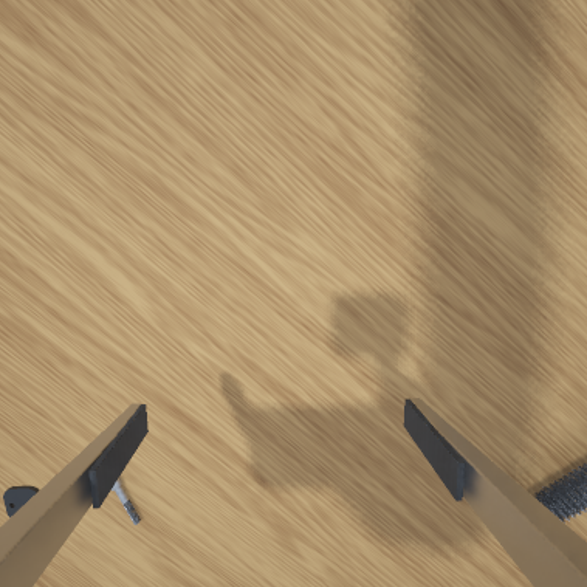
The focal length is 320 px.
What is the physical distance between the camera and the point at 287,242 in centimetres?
19.7

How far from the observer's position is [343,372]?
8.44 inches

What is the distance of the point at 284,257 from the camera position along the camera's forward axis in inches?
7.84

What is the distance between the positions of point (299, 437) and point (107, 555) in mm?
176

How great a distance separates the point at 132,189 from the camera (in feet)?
0.62

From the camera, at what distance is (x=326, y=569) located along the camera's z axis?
0.24 meters

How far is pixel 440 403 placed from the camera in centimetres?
22.0

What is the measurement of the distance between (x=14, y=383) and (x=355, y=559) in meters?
0.27

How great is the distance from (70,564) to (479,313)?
1.137 ft

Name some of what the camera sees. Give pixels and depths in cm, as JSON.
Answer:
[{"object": "bolt", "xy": [126, 502], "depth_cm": 22.4}]

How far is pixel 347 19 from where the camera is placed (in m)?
0.17

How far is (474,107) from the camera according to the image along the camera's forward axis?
18.6cm

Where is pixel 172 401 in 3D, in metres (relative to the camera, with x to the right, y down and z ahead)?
(-0.083, 0.073, 0.216)

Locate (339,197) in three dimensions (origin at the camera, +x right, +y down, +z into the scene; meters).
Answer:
(0.027, -0.057, 0.193)
